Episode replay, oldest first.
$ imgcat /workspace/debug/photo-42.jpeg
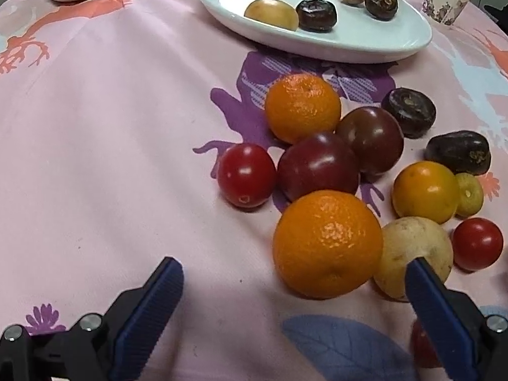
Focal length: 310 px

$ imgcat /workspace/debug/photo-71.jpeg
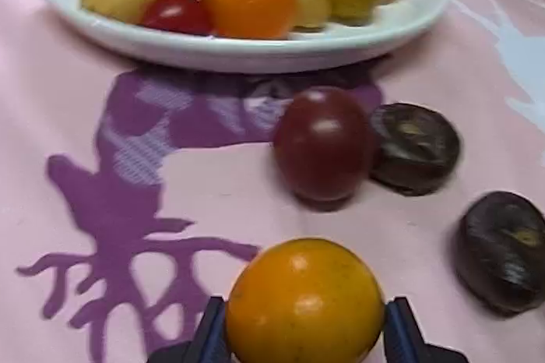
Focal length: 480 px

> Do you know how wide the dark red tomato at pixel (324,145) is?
Approx. 1.5 inches.
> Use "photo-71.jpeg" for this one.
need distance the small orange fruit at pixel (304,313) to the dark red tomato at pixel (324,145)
Approx. 2.9 inches.
